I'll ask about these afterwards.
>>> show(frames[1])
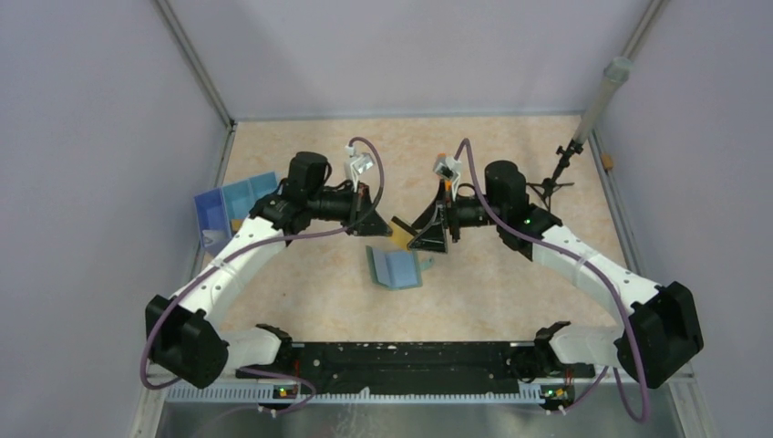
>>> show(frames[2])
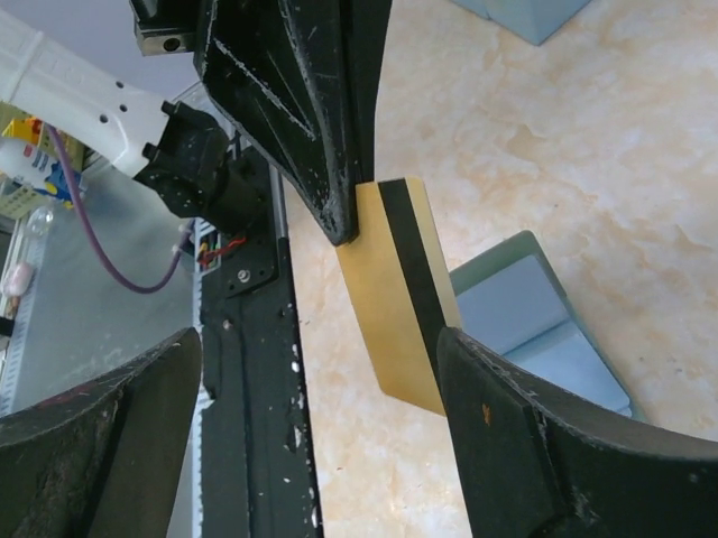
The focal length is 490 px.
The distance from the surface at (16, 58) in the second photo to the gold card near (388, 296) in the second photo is 370 mm.
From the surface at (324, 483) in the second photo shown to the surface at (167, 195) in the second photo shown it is 294 mm.
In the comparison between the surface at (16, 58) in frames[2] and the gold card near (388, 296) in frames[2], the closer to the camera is the gold card near (388, 296) in frames[2].
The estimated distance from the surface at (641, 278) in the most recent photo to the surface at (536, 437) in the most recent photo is 297 mm.
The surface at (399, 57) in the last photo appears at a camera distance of 540 mm.
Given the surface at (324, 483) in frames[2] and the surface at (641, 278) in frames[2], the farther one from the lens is the surface at (324, 483) in frames[2].
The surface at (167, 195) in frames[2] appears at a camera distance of 451 mm.
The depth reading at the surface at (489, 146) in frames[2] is 435 mm.
